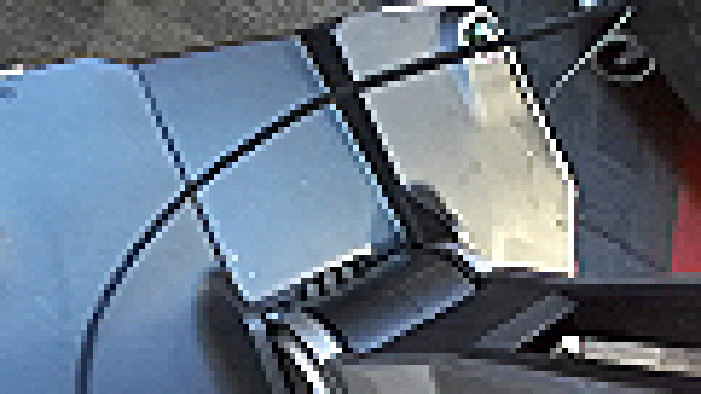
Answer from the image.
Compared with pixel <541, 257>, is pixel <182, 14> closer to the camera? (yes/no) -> no
